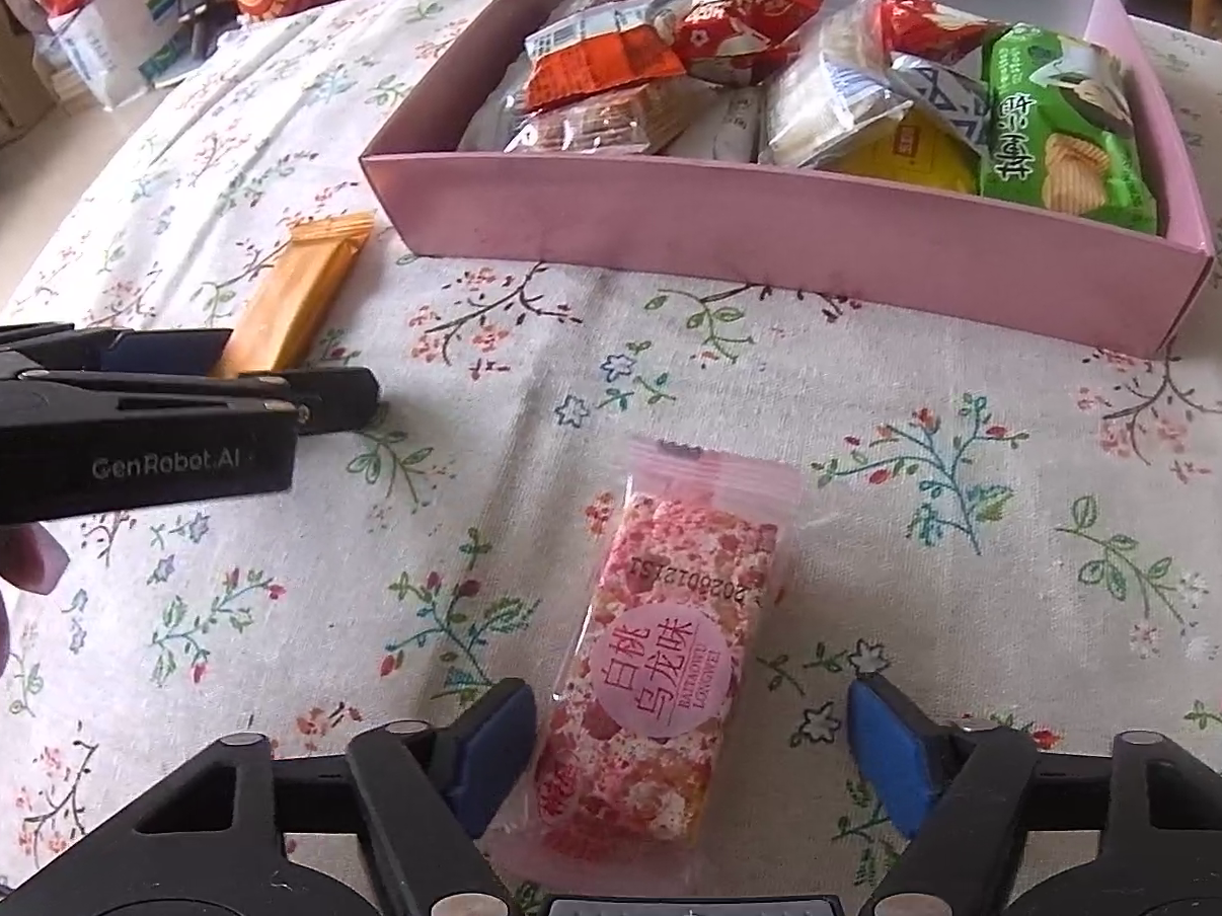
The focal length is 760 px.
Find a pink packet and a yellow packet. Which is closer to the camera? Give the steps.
Pink packet: pixel (616, 790), depth: about 12.3 cm
Yellow packet: pixel (284, 314), depth: about 21.9 cm
Compare the depths: 12.3 < 21.9
Closer to the camera: pink packet
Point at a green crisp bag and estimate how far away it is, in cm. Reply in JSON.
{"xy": [1060, 118], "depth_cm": 18.6}
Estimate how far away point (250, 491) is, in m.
0.138
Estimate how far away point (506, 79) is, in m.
0.240
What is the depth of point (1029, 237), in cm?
17.2
